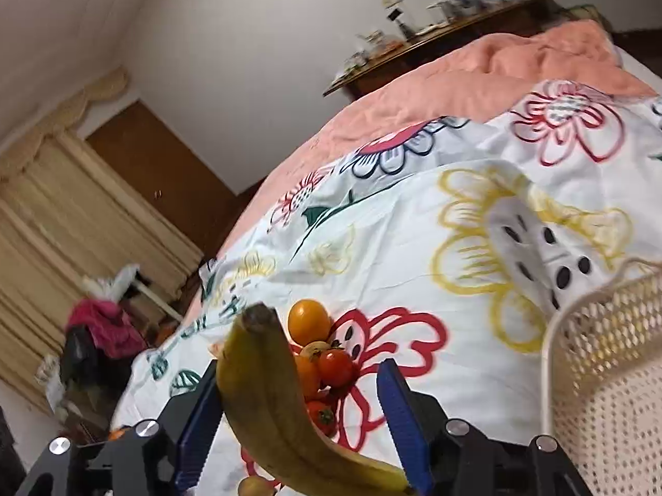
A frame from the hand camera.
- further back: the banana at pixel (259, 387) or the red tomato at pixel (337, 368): the red tomato
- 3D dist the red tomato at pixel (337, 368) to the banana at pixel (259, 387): 0.13 metres
